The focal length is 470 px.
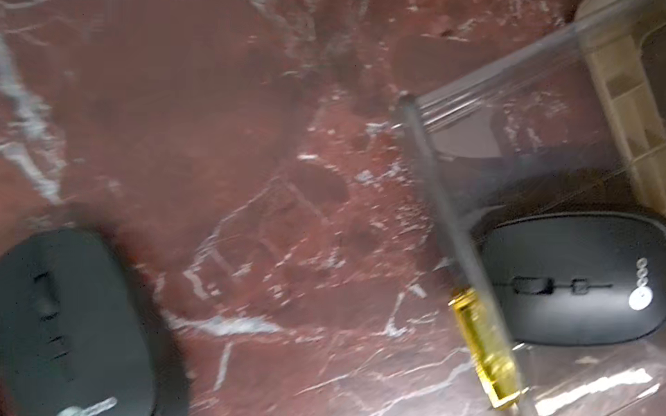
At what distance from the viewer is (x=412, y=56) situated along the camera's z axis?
220mm

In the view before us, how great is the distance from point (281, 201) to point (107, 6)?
10.3 cm

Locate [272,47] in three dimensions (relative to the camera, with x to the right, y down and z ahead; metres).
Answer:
(-0.025, -0.066, 0.220)

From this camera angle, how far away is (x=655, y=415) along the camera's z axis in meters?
0.23

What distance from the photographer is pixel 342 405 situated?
227 mm

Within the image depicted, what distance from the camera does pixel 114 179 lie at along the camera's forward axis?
0.22 meters

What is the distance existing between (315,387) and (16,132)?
164 millimetres

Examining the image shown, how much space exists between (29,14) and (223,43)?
0.248ft

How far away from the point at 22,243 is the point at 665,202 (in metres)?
0.30

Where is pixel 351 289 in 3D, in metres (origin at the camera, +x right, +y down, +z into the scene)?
(0.010, 0.037, 0.225)

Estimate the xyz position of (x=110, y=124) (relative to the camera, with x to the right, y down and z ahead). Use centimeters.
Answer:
(-9.2, -3.2, 22.2)

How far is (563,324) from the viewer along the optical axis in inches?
7.33

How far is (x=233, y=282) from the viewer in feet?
0.74

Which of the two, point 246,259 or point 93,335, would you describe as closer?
point 93,335

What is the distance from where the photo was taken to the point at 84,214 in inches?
8.82

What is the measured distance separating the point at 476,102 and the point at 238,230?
4.95 inches

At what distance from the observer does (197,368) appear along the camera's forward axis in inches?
8.92

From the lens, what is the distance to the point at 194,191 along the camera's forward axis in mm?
223

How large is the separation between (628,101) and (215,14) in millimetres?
202

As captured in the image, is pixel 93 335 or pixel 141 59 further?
pixel 141 59
